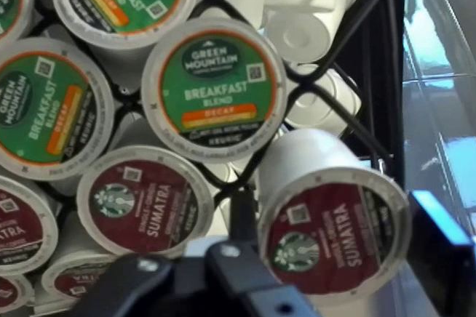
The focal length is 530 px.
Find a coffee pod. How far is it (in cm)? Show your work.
Pixel: (332, 224)
Edge pixels: (257, 170), (393, 275)
Size in pixels = √((393 − 257)² + (275 − 170)²) = 172 px
True size ≈ 5.5 cm
Depth = focal length × true size ÷ size in pixels = 530 × 5.5 ÷ 172 = 16.9 cm
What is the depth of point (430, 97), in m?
0.978
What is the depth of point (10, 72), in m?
0.187
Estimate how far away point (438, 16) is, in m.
1.182
